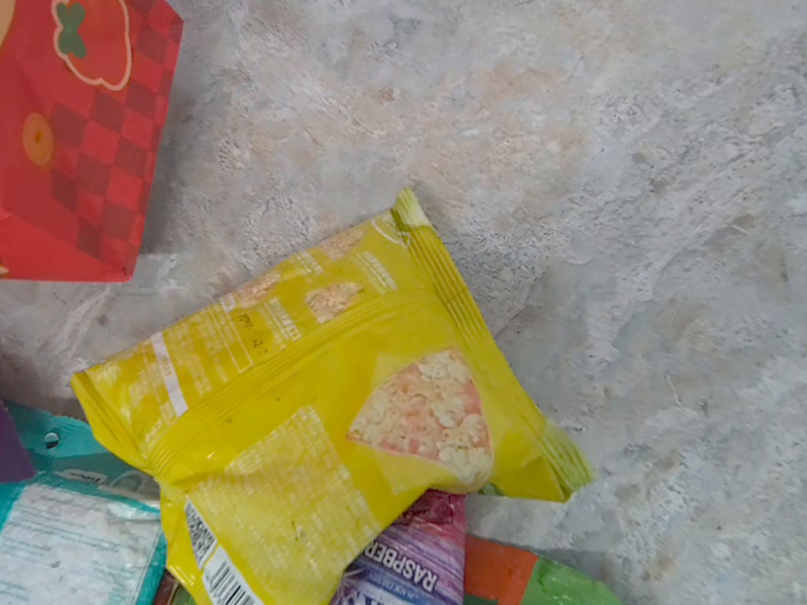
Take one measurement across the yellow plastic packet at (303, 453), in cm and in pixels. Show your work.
True size ~ 12.1 cm
Opposite edges: (168, 542), (490, 333)
Size in the image = sqrt((490 - 168)**2 + (542 - 333)**2) = 384 px
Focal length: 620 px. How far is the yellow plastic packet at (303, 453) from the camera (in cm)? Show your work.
Distance from the camera = focal length * true size / size in the image = 620 * 12.1 / 384 = 19.5 cm
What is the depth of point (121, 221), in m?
0.231
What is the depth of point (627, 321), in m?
0.235
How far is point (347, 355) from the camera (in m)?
0.189
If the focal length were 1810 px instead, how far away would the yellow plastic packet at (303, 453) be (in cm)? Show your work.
Distance from the camera = focal length * true size / size in the image = 1810 * 12.1 / 384 = 57.0 cm
